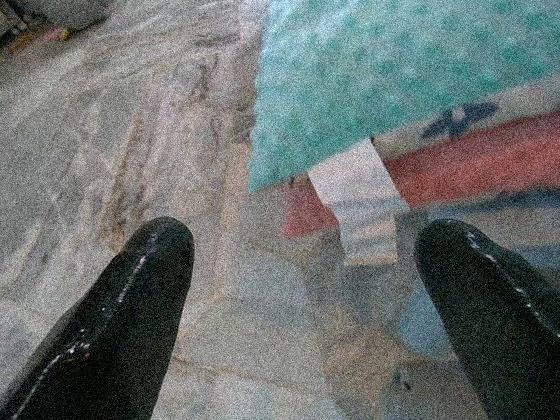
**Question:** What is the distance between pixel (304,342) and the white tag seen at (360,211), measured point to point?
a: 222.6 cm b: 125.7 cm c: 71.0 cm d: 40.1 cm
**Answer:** d

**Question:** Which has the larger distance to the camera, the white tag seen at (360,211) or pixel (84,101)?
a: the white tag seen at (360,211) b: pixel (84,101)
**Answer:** b

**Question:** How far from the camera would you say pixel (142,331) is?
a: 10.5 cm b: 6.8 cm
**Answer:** b

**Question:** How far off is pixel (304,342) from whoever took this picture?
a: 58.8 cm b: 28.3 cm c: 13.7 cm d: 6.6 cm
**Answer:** a

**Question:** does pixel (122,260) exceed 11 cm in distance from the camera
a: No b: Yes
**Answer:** a

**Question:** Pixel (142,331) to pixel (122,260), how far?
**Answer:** 1.6 cm.

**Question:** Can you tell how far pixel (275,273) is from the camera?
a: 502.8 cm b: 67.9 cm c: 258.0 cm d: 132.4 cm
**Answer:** b

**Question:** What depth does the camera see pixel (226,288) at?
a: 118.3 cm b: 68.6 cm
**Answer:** b

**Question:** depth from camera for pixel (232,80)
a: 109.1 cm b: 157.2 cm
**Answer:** a

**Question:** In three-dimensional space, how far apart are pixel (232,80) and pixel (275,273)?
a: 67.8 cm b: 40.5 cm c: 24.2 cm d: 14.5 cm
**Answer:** a

